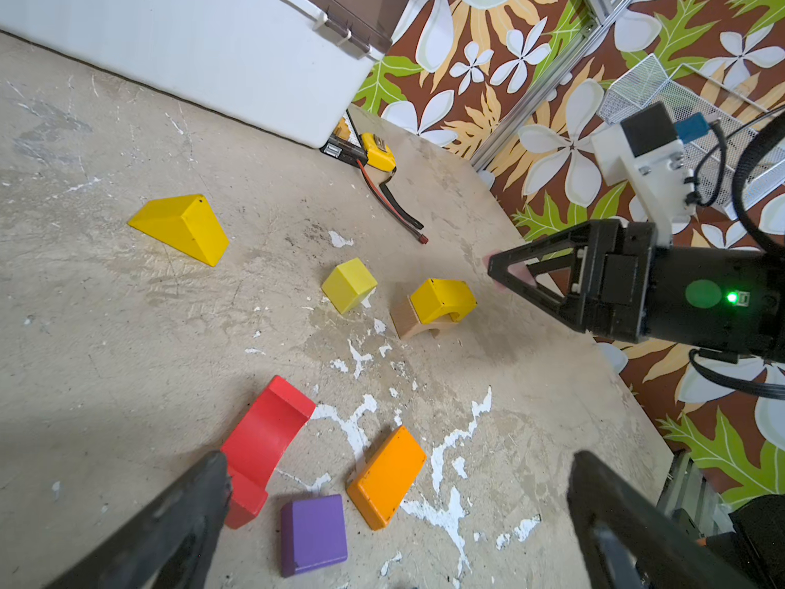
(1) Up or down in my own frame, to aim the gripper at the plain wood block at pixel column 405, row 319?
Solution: down
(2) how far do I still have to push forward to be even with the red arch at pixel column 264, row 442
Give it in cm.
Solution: 7.3
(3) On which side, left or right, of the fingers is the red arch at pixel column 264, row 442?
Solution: left
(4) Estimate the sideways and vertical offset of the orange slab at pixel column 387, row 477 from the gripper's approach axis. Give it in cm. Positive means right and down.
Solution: [-0.6, 12.2]
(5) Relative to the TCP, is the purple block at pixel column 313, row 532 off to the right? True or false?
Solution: false
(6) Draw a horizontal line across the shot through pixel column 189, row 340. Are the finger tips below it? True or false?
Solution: true
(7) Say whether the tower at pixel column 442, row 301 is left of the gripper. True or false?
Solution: false
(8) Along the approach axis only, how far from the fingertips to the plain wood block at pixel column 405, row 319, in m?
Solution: 0.213
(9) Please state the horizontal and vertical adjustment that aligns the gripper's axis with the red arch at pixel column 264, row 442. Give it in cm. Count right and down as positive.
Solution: [-7.3, 7.6]
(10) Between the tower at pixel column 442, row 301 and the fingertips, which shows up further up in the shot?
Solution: the tower at pixel column 442, row 301
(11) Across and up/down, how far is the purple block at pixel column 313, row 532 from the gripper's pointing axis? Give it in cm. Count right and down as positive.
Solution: [-4.3, 10.4]
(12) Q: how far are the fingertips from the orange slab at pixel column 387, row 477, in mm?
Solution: 149
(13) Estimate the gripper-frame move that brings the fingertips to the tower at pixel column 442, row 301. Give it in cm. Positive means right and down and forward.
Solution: [4.1, 6.6, 20.0]
